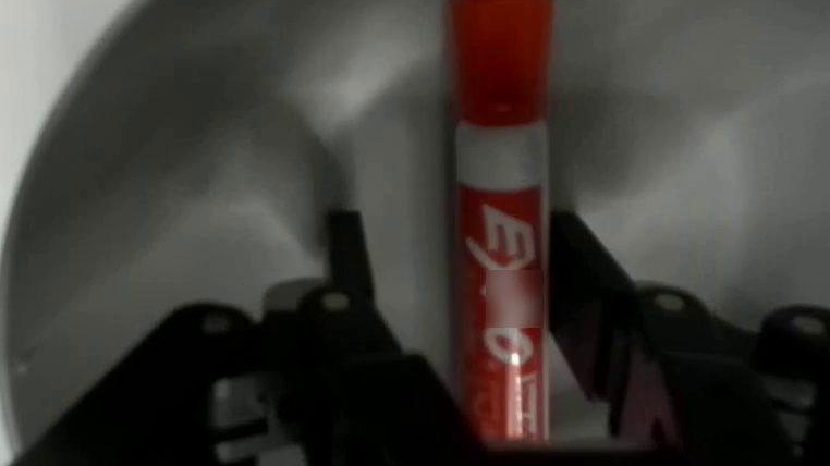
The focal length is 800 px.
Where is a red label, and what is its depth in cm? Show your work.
Pixel: (486, 304)
Opposite edges: (460, 314), (546, 313)
Size in pixels = sqrt((546 - 460)^2 + (314 - 313)^2) = 86 px
True size: about 1.6 cm
Distance from the camera = focal length * true size / size in pixels = 800 * 1.6 / 86 = 14.9 cm
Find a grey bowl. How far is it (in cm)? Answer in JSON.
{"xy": [143, 236], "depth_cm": 14.0}
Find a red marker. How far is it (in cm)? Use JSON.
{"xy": [502, 157], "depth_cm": 14.8}
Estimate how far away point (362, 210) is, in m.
0.174
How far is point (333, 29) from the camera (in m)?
0.148
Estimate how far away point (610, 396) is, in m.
0.133
